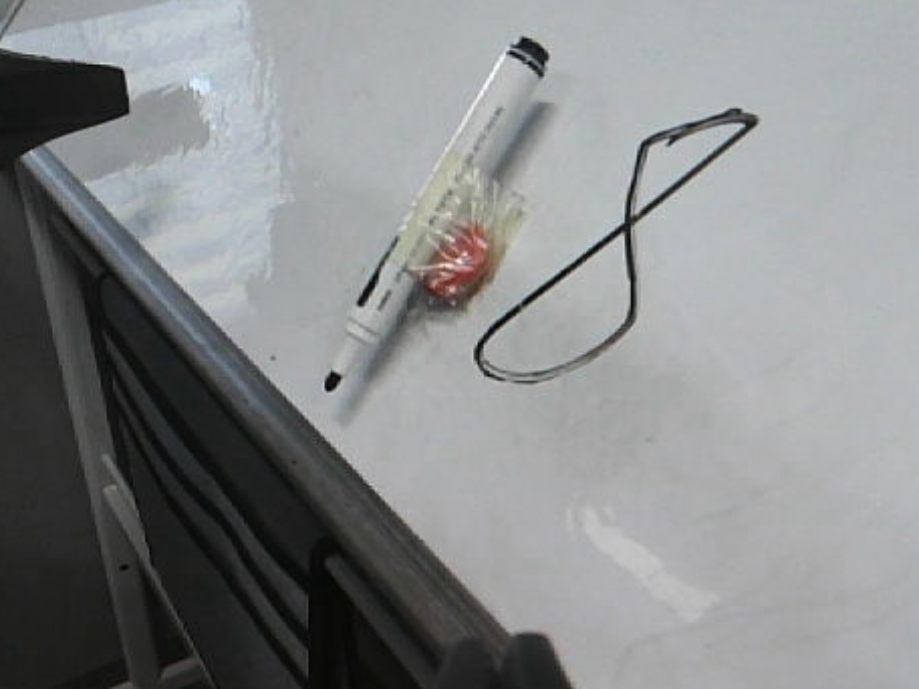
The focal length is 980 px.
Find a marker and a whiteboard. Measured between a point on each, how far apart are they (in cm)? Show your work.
Marker: at (496, 117), depth ≈ 33.5 cm
Whiteboard: at (815, 536), depth ≈ 23.9 cm
Offset in the image plane ≈ 15.3 cm
Depth offset = 33.5 − 23.9 = 9.6 cm
Distance = √(offset in the image plane² + depth offset²) = √(15.3² + 9.6²) = 18.1 cm
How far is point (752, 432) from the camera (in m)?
0.259
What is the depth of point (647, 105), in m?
0.322
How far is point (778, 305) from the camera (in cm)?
26.7
